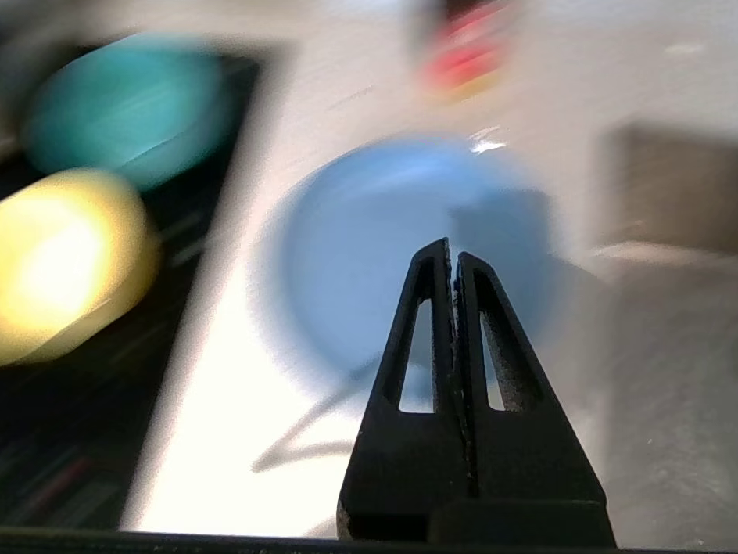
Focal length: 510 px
* **the surface at [285, 465] distance from viewpoint:** 0.32 metres
* **farther of the surface at [66, 260] and the surface at [646, 448]:** the surface at [66, 260]
* **distance between the surface at [121, 368] and the surface at [66, 260]:** 0.09 metres
